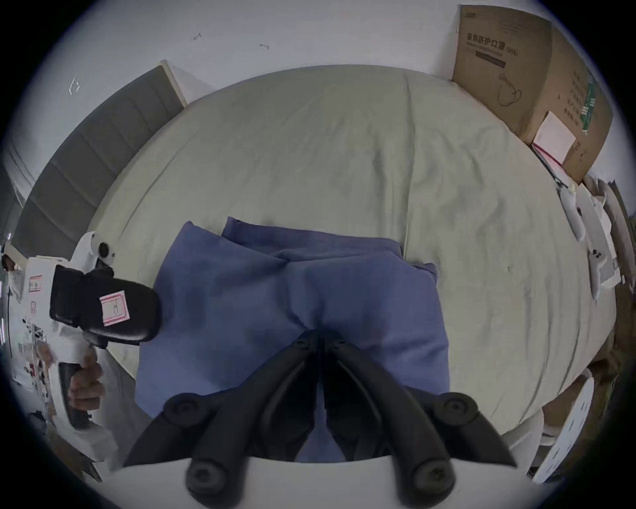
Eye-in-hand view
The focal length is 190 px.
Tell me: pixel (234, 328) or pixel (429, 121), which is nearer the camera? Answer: Pixel (234, 328)
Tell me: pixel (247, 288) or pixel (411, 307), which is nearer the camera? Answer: Pixel (411, 307)
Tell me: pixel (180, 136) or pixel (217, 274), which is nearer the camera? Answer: Pixel (217, 274)
